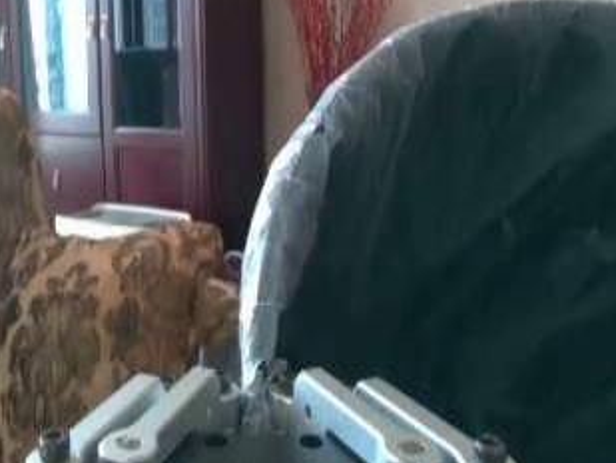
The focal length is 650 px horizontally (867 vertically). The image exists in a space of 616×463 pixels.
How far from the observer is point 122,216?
2.005m

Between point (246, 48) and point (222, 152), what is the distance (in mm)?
327

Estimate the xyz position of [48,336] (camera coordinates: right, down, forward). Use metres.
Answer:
(-0.400, 0.121, 0.968)

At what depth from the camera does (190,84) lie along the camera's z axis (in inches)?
86.63

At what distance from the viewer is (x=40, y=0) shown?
2.537 metres

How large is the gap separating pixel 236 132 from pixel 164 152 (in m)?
0.273

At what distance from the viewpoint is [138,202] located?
2361 millimetres

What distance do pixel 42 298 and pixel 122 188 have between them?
1428mm

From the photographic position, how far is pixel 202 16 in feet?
7.059

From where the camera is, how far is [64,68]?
8.209 ft

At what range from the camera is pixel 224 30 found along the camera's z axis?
2.271 meters

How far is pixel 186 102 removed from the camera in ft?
7.280

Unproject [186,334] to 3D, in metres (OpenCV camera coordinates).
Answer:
(-0.184, 0.113, 0.970)

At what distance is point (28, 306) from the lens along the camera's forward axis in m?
1.014

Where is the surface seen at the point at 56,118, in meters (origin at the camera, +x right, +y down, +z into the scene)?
(-1.034, -0.346, 2.533)

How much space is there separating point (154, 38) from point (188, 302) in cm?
148.1
